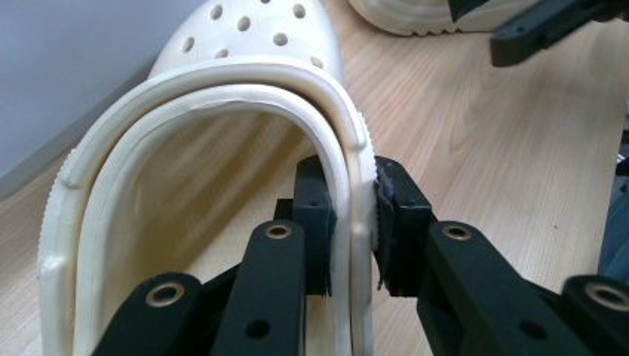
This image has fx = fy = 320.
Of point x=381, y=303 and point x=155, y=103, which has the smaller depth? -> Point x=155, y=103
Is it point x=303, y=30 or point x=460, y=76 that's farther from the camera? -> Point x=460, y=76
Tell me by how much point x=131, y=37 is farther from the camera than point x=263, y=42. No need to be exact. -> 0.08 m
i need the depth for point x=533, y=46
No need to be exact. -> 0.15 m
